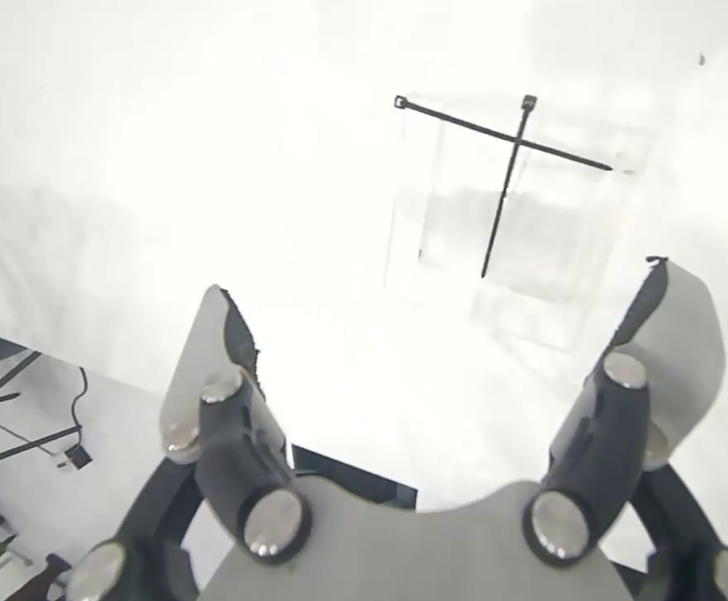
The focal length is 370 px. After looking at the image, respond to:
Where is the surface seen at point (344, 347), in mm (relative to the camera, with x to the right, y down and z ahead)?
(-10, 32, 274)

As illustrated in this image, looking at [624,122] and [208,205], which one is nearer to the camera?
[624,122]

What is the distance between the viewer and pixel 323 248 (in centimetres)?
24.5

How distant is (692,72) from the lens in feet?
0.357

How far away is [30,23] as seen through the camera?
0.291 metres

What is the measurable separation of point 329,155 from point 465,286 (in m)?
0.108

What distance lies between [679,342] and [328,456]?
0.982ft

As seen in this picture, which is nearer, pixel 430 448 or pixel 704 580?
pixel 704 580

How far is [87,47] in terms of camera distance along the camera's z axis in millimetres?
275

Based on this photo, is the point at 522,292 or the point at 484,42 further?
the point at 522,292

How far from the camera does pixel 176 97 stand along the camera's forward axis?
0.255m

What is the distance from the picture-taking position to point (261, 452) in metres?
0.079

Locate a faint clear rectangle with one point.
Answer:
(555,241)

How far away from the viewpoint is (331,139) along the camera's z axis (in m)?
0.207

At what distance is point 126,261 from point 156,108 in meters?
0.147

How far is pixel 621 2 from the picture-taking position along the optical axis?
0.111 meters

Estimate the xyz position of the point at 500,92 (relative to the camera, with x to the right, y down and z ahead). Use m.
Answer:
(0.061, -0.095, 0.148)

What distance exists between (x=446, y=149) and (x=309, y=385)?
0.211 m
